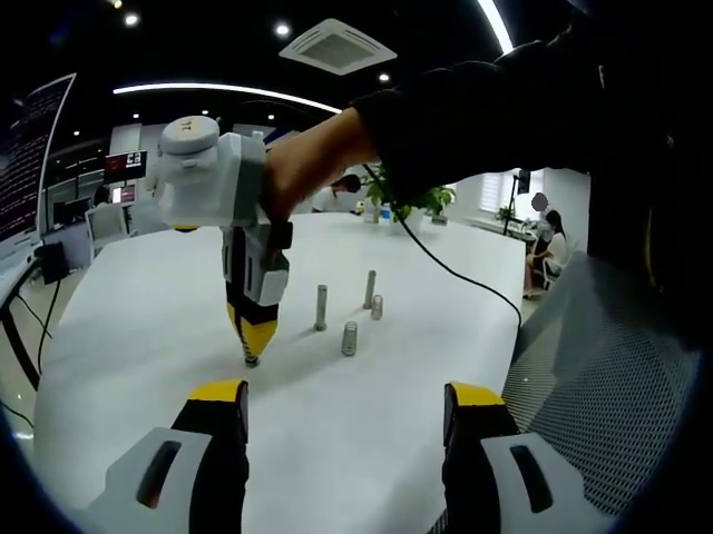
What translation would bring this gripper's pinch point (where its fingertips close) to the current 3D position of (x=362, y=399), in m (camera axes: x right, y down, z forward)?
(0.007, 0.055, 0.079)

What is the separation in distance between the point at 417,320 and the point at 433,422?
0.178m

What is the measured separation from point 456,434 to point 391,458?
10.7 cm

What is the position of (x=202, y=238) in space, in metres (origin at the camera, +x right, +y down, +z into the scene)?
(-0.519, -0.131, 0.697)

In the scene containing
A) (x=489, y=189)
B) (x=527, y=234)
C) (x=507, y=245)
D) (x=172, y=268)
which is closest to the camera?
(x=172, y=268)

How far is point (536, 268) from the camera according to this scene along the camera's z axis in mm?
2261

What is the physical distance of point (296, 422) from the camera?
164mm

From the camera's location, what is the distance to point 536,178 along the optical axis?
3.539 m

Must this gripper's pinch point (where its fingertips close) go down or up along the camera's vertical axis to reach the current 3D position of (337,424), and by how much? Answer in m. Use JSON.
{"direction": "down", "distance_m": 0.063}

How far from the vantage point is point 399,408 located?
0.186 metres

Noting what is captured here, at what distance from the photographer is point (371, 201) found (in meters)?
1.129

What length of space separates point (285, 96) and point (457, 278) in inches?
188.37

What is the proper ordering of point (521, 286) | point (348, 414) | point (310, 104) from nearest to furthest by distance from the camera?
1. point (348, 414)
2. point (521, 286)
3. point (310, 104)

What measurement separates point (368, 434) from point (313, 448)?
4.6 cm

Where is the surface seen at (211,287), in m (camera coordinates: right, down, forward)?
(-0.251, 0.020, 0.370)

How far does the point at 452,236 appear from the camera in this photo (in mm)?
1158

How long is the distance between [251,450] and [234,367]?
0.100 metres

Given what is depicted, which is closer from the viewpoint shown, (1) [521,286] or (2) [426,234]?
(1) [521,286]

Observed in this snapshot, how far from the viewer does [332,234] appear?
2.854ft

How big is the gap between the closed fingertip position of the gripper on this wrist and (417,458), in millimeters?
97

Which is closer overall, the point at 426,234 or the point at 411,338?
the point at 411,338

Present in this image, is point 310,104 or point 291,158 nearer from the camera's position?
point 291,158

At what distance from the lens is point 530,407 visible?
0.531 feet

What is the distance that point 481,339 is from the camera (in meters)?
0.293

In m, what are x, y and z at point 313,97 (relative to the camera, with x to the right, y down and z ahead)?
(-0.749, -3.562, 3.655)

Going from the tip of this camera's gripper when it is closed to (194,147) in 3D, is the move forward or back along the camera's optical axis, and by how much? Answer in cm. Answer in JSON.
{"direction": "back", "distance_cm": 2.1}

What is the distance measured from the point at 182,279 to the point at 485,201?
207.33 inches
